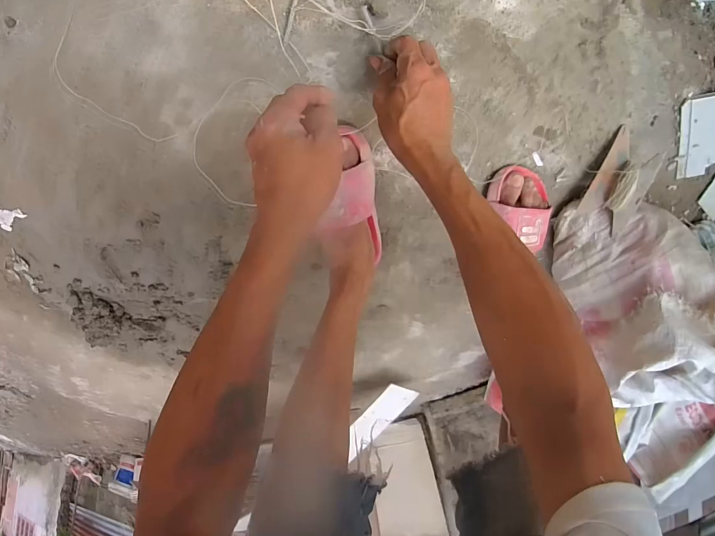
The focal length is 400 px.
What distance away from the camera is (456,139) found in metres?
0.469

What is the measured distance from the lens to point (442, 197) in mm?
298

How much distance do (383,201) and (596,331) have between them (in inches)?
16.20

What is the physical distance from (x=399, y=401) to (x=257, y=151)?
84.9 centimetres

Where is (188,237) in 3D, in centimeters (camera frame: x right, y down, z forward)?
(-25.8, -4.8, 57.1)

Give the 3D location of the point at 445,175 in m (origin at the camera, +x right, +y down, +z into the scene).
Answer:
(0.068, -0.071, 0.295)

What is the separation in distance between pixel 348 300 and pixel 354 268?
4.2 cm

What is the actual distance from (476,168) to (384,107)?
219 mm

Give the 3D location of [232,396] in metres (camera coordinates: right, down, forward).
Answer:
(-0.079, 0.082, 0.235)

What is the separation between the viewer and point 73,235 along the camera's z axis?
21.05 inches

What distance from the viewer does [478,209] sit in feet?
0.913

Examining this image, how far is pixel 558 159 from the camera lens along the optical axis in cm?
49.2

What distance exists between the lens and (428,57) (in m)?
0.320

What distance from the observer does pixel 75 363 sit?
0.979 metres

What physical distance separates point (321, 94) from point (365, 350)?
2.063 ft

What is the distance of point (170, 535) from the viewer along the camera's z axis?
0.183 m

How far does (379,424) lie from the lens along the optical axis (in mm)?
1026
